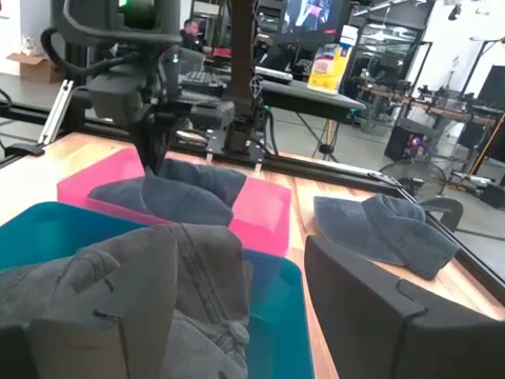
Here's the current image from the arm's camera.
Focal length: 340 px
**Question:** Is the grey hat at 378,226 to the gripper's left or to its right?
**Answer:** right

**Question:** Forward gap along the gripper's axis between gripper tips and the grey hat at 378,226, in inches? Digits only.
**Answer:** 13.4

**Question:** Does the pink bin at 273,211 lie closer than 6.3 inches to the tips of the claw? Write 1 for yes and 0 for no.
**Answer:** 0

**Question:** Sideways adjustment for the brim at 340,216, in inches? Digits only. Use signs: + is left.
**Answer:** -7.0

**Question:** What forward advance puts the fingertips level with the brim at 340,216, in inches? Digits only.
**Answer:** 14.4

